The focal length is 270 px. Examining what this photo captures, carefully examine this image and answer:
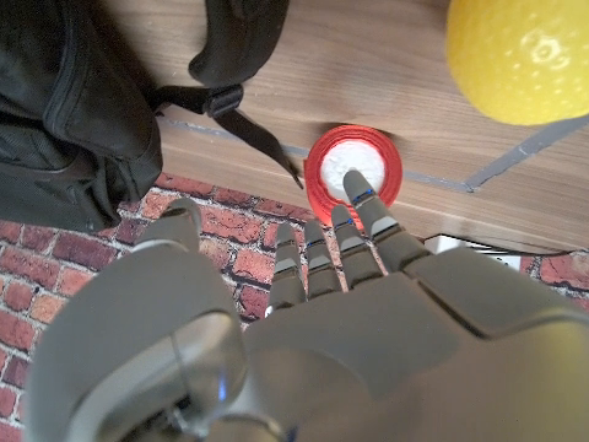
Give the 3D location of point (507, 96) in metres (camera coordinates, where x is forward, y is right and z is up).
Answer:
(0.110, 0.082, 0.044)

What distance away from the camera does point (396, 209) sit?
0.452 metres

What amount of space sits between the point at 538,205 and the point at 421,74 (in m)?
0.236

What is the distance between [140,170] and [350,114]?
21.7cm

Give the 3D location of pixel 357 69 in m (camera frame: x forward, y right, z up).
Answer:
(0.199, 0.045, 0.099)

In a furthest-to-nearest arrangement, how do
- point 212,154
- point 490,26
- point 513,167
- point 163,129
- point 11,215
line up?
point 212,154 → point 163,129 → point 11,215 → point 513,167 → point 490,26

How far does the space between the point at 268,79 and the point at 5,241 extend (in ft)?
2.818

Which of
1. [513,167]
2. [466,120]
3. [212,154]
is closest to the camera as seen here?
[466,120]

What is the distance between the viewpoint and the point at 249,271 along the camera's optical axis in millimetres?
573

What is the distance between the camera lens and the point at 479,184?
0.306m

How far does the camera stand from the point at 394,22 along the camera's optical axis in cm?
16.1

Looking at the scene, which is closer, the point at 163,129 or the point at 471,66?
the point at 471,66

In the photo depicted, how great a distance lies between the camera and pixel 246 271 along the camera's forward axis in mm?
574

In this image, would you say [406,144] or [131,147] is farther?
[406,144]

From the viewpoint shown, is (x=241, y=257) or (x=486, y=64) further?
(x=241, y=257)

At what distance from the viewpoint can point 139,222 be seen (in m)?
0.630

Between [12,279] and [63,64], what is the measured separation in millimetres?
786

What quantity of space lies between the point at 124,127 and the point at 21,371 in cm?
73.3

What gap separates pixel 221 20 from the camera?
0.406ft

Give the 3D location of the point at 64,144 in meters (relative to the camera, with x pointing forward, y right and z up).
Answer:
(0.220, -0.192, 0.058)

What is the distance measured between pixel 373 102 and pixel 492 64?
12.6 centimetres

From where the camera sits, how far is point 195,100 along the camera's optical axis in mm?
263

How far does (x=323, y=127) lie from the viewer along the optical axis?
0.923 feet
